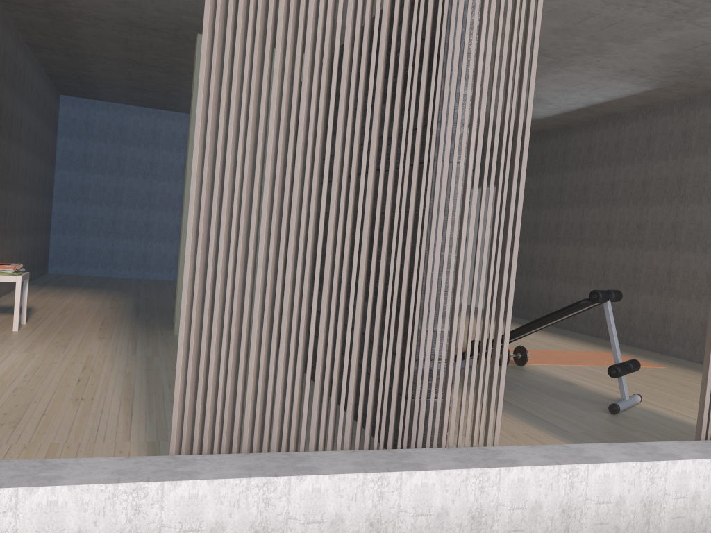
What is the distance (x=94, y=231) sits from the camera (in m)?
9.79

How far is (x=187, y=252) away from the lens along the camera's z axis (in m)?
1.76

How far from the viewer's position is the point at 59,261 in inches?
380

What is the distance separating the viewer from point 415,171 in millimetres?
1973

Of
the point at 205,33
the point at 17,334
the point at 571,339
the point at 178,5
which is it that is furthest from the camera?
the point at 571,339

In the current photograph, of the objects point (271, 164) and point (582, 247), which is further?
point (582, 247)

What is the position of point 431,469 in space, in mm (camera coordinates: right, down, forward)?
(227, 605, 1835)

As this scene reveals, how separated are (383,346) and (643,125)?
639 cm

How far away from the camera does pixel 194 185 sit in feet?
5.75

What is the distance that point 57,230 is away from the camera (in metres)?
9.62

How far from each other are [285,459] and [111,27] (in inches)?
215

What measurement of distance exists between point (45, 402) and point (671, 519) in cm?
276

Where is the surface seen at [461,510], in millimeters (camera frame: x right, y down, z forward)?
(322, 741, 1870)

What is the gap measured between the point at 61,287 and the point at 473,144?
7.16 m

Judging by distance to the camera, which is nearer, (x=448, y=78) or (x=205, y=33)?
(x=205, y=33)

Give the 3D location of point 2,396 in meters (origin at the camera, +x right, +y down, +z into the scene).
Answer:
(-1.74, 0.64, 3.04)

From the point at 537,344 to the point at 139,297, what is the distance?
4.72 m

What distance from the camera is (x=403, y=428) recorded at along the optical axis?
102 inches

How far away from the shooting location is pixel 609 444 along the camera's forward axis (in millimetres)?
2252

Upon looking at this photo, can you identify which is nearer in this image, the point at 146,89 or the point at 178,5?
the point at 178,5

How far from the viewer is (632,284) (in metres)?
7.13

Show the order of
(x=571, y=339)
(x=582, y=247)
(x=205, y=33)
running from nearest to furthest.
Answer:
(x=205, y=33) < (x=571, y=339) < (x=582, y=247)

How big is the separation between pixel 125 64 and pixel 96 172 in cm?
292
